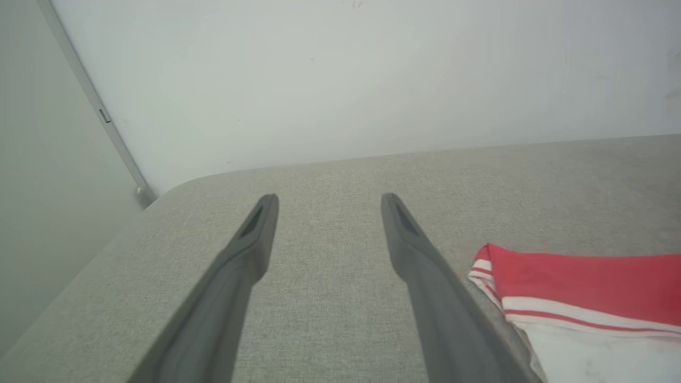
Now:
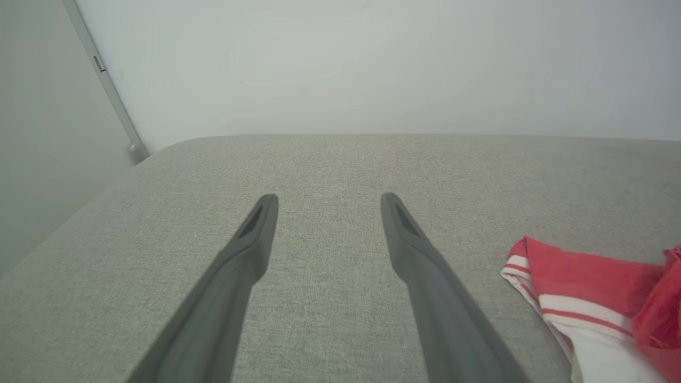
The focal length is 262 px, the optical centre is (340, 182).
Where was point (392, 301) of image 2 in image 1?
[385, 311]
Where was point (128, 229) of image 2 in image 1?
[146, 268]
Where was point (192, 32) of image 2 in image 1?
[190, 80]
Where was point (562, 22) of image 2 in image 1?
[525, 39]
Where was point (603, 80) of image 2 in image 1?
[572, 86]
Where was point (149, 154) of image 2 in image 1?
[156, 196]
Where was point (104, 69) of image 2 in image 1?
[109, 120]
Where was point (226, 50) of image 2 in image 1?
[222, 94]
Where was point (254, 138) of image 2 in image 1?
[253, 173]
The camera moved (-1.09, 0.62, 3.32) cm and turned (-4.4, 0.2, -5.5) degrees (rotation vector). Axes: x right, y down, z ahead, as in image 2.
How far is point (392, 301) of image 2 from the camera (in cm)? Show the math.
In image 1: (385, 311)
Lens distortion: small
Without the rotation = (385, 311) rotated by (4.4, -0.2, 5.5) degrees = (371, 290)
Parallax in x = 371 − 392 = -21 px
Pixels from centre = 371 − 340 = 31 px
Depth = (focal length × move right − pixels from centre × move ahead) / parallax = (262 × (-1.09) − 31 × 3.32) / (-21) = (-285.58 − 102.92) / (-21) = -388.5 / (-21) = 18.5 cm
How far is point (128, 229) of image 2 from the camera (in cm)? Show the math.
In image 1: (146, 268)
Lens distortion: too large to triangulate
Depth ≈ 26.7 cm
